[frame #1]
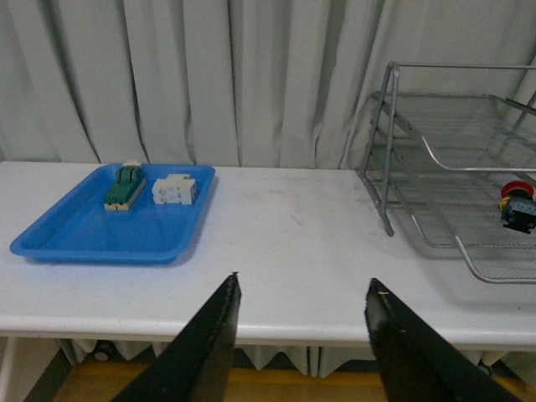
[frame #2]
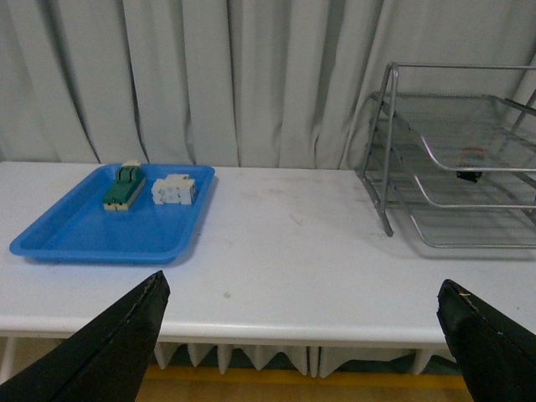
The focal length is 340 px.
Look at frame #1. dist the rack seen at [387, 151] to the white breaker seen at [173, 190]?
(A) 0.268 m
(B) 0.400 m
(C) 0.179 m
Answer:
B
